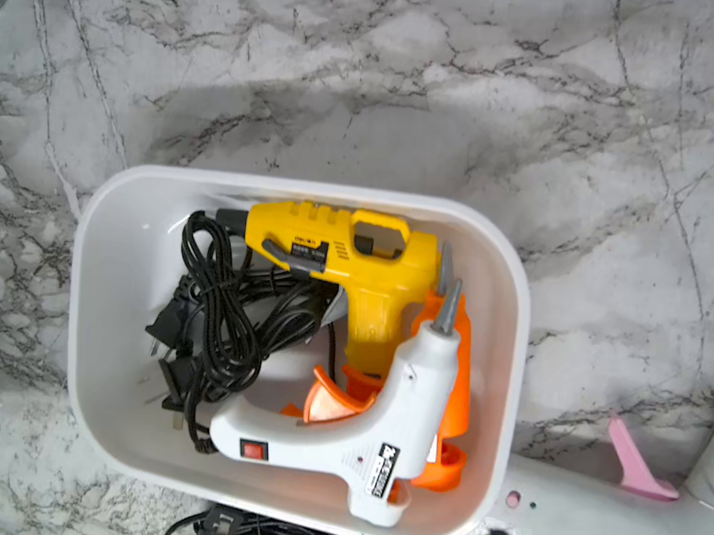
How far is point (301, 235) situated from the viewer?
243 mm

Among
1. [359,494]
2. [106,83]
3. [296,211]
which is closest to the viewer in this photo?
[359,494]

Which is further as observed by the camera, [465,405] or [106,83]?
[106,83]

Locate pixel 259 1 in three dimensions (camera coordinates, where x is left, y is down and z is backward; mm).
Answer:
(62, -155, -300)

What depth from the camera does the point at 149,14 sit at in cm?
31.6

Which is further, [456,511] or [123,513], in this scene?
[123,513]

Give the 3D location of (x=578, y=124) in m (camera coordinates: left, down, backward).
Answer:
(-0.123, -0.073, -0.262)

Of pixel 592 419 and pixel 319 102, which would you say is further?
pixel 319 102

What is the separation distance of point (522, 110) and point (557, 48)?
3.5cm

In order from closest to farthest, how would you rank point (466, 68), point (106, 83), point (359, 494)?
point (359, 494) < point (466, 68) < point (106, 83)

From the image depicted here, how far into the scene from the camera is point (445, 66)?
27.7 cm

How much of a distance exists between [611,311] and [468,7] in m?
0.182

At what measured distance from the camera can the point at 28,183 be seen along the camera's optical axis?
336 millimetres

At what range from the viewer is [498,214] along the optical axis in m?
0.272

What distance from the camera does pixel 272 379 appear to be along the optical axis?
0.301 meters

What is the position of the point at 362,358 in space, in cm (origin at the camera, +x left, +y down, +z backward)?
(-0.3, 4.7, -25.0)

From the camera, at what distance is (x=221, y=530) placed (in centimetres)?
29.5

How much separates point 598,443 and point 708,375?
6.8 cm

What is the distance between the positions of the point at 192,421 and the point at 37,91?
9.90 inches

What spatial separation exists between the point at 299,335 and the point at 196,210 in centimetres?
9.4

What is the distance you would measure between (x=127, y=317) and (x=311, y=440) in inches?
5.83

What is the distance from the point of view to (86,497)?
1.081 ft

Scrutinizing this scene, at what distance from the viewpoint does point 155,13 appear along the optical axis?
1.033ft
